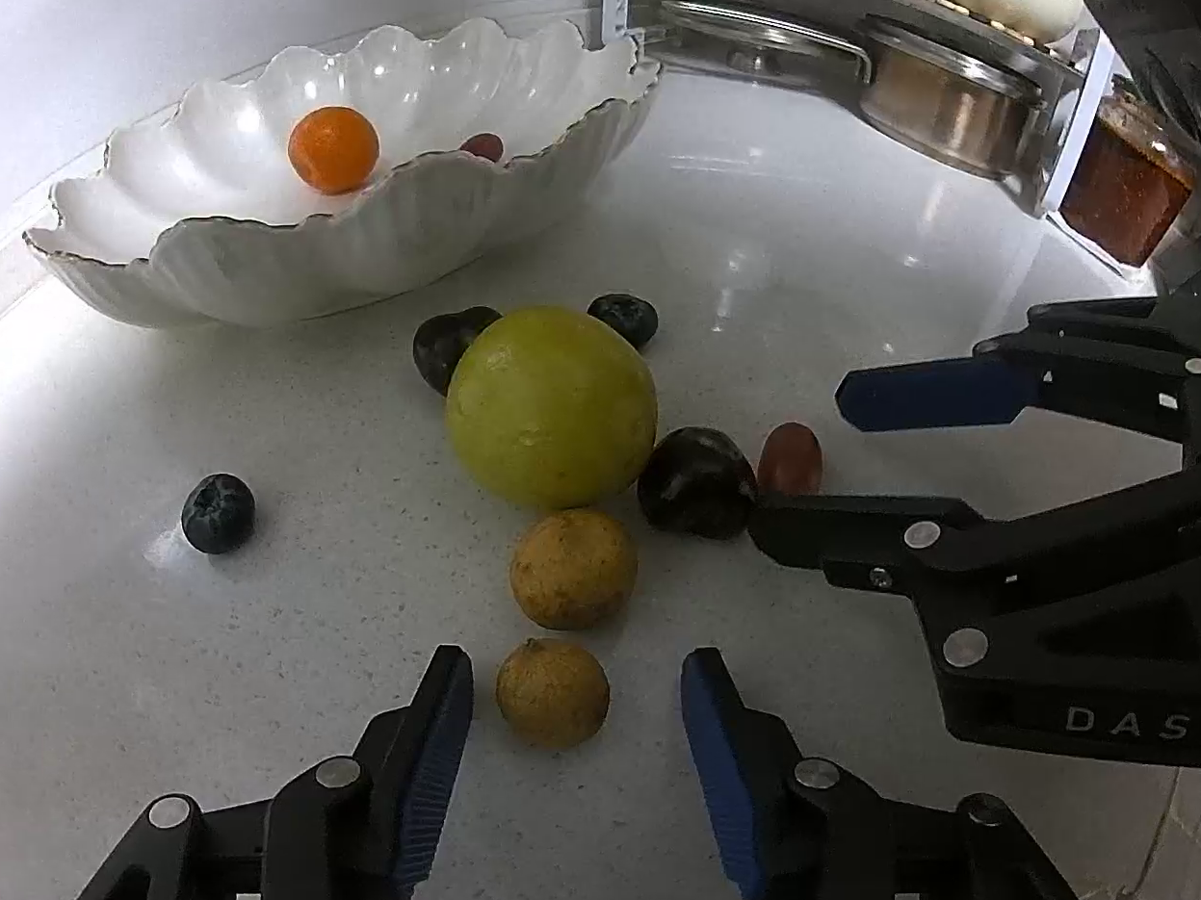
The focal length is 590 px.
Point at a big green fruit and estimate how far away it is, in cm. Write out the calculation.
Position in the image: (552, 407)
Edge pixels: (458, 362), (648, 457)
Apparent size = √((648 - 458)² + (457 - 362)²) = 212 px
Actual size ≈ 4.7 cm
Depth = focal length × actual size / apparent size = 590 × 4.7 / 212 = 13.1 cm
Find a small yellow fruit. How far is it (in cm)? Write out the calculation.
Position in the image: (552, 693)
Edge pixels: (496, 684), (609, 706)
Apparent size = √((609 - 496)² + (706 - 684)²) = 115 px
Actual size ≈ 2.2 cm
Depth = focal length × actual size / apparent size = 590 × 2.2 / 115 = 11.3 cm
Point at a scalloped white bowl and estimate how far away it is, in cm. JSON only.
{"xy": [352, 244], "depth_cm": 14.0}
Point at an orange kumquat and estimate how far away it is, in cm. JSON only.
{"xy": [333, 149], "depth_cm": 21.8}
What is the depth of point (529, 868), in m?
0.104
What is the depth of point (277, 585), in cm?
13.9
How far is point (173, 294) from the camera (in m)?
0.136
